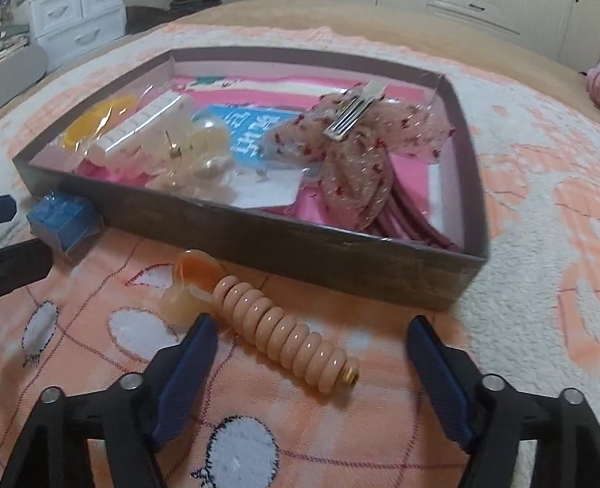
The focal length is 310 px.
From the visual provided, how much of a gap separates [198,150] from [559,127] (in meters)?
0.429

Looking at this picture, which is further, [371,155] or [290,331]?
[371,155]

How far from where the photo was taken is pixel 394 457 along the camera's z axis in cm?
8.2

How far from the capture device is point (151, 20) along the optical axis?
120.4cm

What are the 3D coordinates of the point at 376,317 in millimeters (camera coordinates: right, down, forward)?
(32, 31, 123)

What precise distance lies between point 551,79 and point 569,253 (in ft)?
2.651

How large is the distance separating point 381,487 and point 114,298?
0.441 feet

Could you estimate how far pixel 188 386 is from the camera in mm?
81

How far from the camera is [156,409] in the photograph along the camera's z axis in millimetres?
64

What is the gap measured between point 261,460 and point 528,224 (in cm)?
19.1

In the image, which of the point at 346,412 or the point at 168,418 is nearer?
the point at 168,418

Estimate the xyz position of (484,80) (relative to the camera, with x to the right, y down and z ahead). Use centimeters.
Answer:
(27.6, -24.8, 35.6)

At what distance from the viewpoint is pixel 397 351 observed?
112 mm

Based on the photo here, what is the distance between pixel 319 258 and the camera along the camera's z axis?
11.8 centimetres

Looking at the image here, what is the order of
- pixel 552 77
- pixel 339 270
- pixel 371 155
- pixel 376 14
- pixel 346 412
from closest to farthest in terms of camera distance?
1. pixel 346 412
2. pixel 339 270
3. pixel 371 155
4. pixel 552 77
5. pixel 376 14

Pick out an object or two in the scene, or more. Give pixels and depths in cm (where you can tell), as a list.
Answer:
- peach spiral hair tie (285, 332)
- tray (315, 241): 11.1 cm
- lace bow (355, 146)

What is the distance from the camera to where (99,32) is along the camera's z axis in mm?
1004

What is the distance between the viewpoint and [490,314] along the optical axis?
11.8 centimetres
